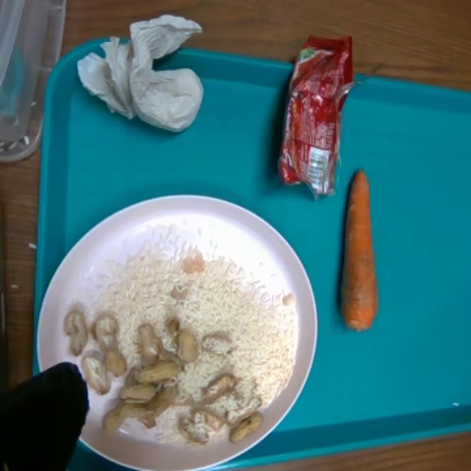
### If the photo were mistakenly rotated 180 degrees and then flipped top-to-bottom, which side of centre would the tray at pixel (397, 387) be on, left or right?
left

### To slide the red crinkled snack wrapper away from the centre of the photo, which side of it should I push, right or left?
left

